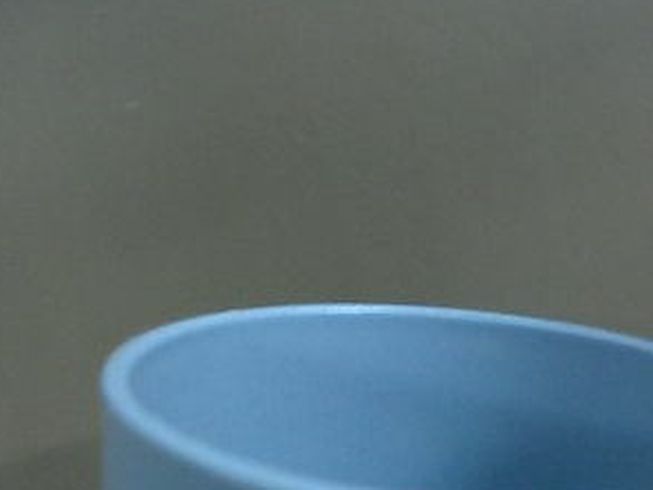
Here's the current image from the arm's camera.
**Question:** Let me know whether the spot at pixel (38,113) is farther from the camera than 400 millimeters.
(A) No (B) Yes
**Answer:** A

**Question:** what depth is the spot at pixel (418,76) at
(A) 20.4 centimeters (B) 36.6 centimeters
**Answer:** A

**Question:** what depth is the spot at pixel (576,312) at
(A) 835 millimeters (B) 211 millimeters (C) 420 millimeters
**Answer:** B

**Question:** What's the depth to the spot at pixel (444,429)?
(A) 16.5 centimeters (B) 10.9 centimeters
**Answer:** A

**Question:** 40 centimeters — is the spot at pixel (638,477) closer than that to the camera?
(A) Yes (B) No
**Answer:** A

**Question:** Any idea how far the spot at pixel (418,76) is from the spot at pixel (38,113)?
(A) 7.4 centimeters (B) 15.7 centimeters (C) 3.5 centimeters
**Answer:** A

